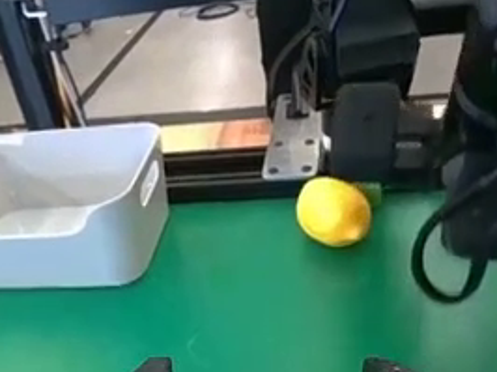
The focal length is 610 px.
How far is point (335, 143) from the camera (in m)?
0.364
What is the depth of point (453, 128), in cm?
32.2
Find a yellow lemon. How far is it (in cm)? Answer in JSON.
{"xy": [331, 202], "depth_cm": 45.6}
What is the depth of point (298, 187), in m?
0.542
